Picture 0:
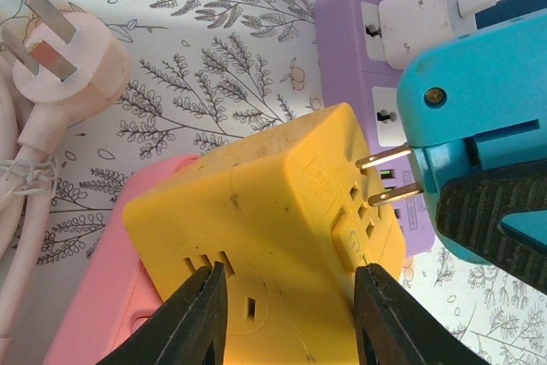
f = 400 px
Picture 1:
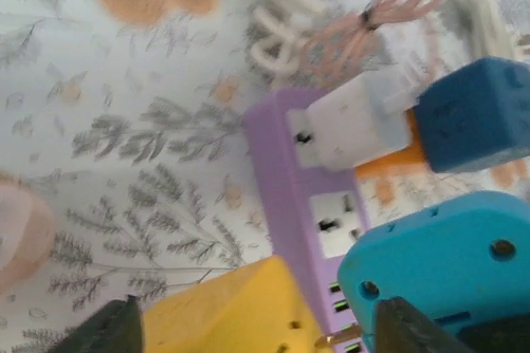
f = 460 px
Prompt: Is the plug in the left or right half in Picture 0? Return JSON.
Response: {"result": "left"}

